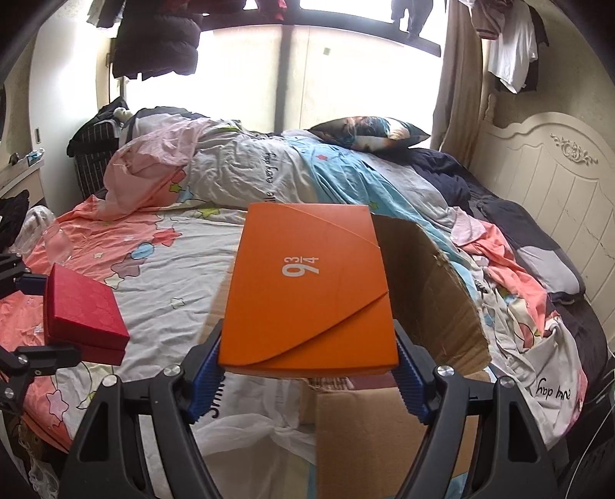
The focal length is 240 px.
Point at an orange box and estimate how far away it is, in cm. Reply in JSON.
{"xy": [311, 287], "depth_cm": 10.7}
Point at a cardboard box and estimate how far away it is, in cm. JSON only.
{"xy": [431, 292], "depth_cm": 28.2}
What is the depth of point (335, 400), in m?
0.132
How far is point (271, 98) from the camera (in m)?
1.138
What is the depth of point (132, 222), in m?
0.528
